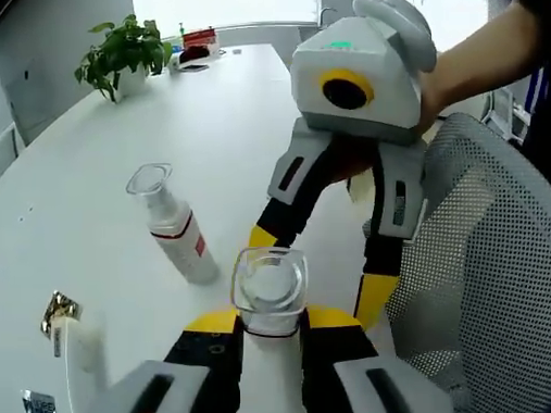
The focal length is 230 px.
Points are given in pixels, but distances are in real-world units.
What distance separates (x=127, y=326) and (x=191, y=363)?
17.0 centimetres

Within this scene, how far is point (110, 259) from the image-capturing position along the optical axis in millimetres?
217

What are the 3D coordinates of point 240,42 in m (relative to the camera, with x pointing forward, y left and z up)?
(1.746, 0.306, 1.535)

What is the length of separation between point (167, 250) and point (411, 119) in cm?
18.0

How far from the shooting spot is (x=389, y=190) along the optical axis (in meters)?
0.126

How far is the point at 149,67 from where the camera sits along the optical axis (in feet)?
2.188

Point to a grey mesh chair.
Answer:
(502, 268)

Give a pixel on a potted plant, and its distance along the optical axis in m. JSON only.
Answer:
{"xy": [125, 51], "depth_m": 0.514}

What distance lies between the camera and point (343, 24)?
91 mm

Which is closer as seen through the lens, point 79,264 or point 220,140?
point 79,264

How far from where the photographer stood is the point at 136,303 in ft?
0.604

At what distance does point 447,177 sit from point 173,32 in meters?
2.476

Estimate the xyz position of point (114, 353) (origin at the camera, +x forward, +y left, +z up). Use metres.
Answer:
(0.144, 0.150, -0.142)

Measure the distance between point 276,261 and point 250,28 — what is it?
7.529ft

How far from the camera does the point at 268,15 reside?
5.307 feet

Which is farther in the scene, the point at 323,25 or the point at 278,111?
the point at 323,25

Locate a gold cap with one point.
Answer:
[63,308]

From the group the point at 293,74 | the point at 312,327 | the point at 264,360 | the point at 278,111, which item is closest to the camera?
the point at 312,327

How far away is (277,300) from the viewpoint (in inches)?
3.07

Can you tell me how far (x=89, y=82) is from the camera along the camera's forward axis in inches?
22.74
